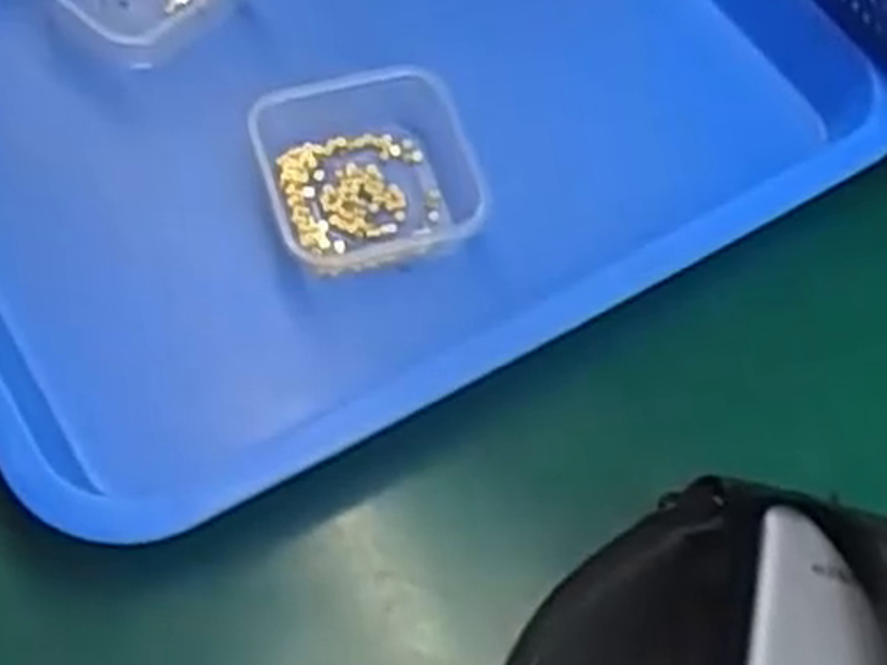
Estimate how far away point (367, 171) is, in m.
0.482
